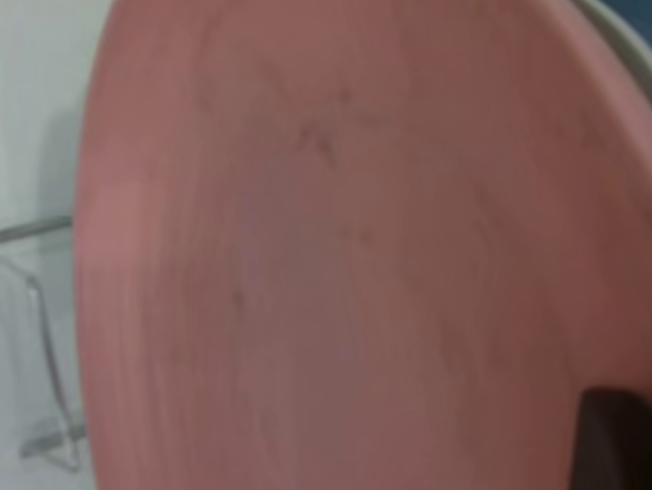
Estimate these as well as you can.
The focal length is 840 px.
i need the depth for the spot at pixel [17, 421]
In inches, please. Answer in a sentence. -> The photo places the spot at pixel [17, 421] at a depth of 13.7 inches.
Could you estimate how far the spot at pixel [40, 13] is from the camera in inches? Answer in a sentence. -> Seen from the camera, the spot at pixel [40, 13] lies at a depth of 14.2 inches.
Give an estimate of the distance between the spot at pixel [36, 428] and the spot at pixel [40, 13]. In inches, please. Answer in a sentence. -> The spot at pixel [36, 428] and the spot at pixel [40, 13] are 6.9 inches apart.
